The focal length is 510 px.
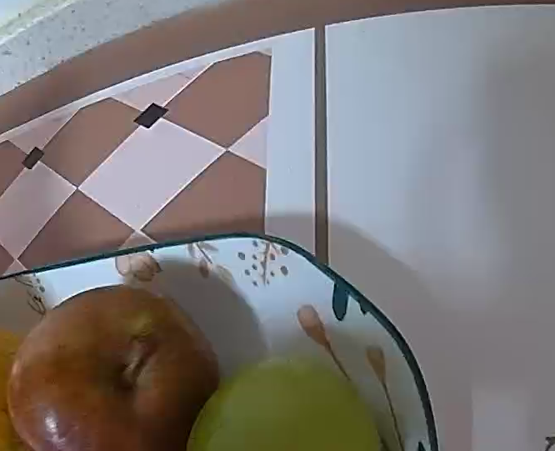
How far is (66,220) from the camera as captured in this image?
0.243 meters

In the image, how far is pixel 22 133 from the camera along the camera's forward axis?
0.939ft

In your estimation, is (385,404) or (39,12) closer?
(385,404)

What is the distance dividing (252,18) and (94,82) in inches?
3.74

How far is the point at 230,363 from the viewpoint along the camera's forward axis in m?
0.173

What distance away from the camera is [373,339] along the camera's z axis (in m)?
0.141

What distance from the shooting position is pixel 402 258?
174 mm

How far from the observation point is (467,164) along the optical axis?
17.7 cm

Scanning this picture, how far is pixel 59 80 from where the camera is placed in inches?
11.26

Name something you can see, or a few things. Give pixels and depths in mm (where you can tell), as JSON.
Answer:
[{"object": "flowered glass plate", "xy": [413, 366]}, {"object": "red-brown apple", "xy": [113, 387], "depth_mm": 130}]

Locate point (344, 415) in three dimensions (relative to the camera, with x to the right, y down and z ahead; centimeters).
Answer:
(1.6, 4.6, 11.8)

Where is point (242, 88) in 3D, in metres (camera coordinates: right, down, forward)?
(-0.016, -0.062, 0.228)

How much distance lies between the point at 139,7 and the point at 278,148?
12.4 cm

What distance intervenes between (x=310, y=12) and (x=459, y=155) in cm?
10.4

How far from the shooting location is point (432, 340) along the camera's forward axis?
160 mm

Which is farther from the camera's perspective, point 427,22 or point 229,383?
point 427,22

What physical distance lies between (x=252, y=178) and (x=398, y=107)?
0.211 ft

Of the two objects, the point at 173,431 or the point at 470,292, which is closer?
the point at 173,431
